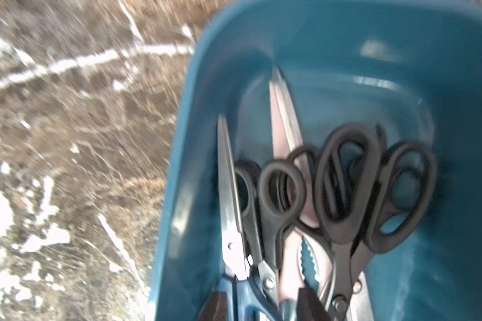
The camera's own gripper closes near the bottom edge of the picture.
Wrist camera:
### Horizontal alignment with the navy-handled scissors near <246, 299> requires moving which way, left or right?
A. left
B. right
A. left

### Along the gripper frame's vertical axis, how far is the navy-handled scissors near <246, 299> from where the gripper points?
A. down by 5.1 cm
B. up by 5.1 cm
A. down by 5.1 cm

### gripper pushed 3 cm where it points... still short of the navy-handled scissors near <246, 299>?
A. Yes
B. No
A. Yes

